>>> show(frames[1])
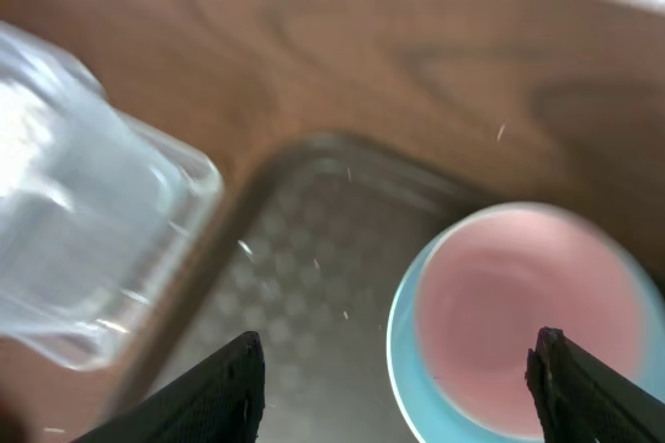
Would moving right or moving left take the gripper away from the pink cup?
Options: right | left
left
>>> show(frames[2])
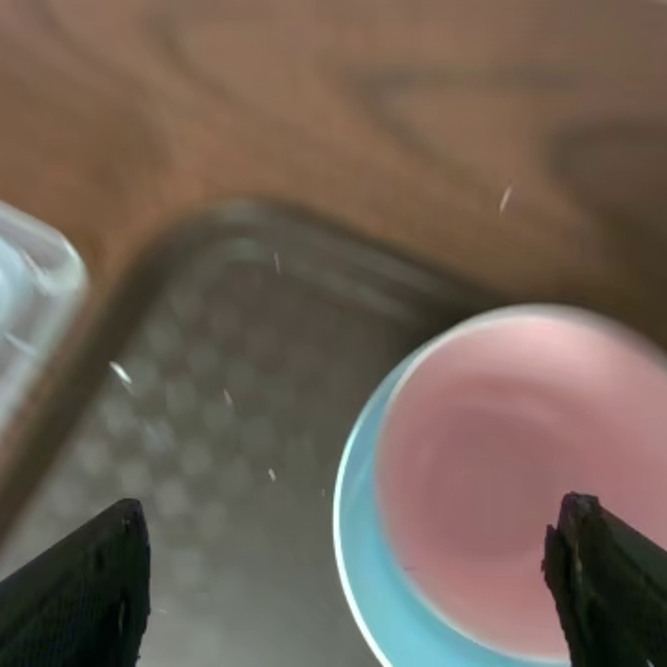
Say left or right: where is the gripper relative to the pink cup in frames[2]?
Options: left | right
left
